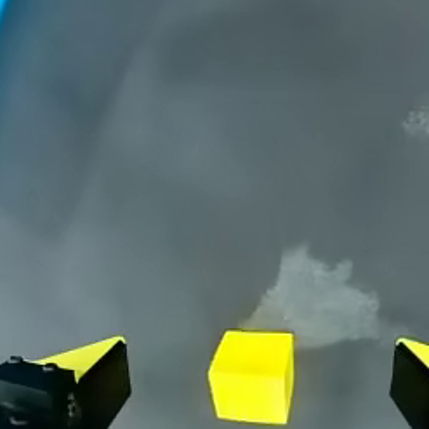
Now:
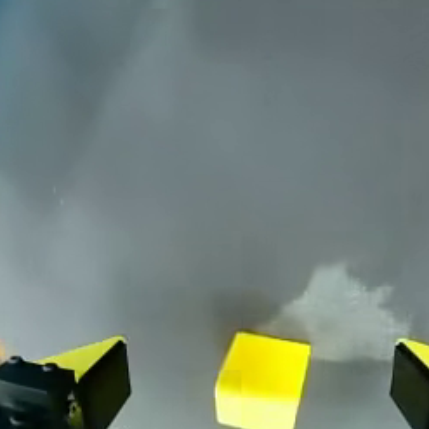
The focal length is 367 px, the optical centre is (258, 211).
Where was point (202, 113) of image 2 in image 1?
[173, 137]
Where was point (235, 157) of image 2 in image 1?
[202, 168]
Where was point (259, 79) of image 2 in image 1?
[212, 103]
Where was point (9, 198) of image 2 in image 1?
[17, 238]
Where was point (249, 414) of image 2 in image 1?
[243, 402]
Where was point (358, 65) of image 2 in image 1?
[283, 79]
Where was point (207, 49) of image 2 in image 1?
[172, 86]
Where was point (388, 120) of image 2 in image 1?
[314, 116]
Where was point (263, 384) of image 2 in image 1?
[251, 368]
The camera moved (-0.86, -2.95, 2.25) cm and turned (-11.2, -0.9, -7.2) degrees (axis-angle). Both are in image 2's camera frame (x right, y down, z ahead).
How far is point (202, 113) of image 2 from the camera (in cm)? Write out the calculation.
Same point in image 1: (173, 137)
Lens distortion: small
Without the rotation = (173, 137) rotated by (11.2, 0.9, 7.2) degrees = (189, 48)
Parallax in y = 48 − 113 = -65 px
Pixels from centre = 48 − 211 = -163 px
Depth = (focal length × move down − pixels from centre × move ahead) / parallax = (367 × (-2.95) − (-163) × 2.25) / (-65) = (-1082.65 − (-366.75)) / (-65) = -715.9 / (-65) = 11.0 cm
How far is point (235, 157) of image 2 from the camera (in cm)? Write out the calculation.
Same point in image 1: (202, 168)
Lens distortion: small
Without the rotation = (202, 168) rotated by (11.2, 0.9, 7.2) degrees = (216, 86)
Parallax in y = 86 − 157 = -71 px
Pixels from centre = 86 − 211 = -125 px
Depth = (focal length × move down − pixels from centre × move ahead) / parallax = (367 × (-2.95) − (-125) × 2.25) / (-71) = (-1082.65 − (-281.25)) / (-71) = -801.4 / (-71) = 11.3 cm
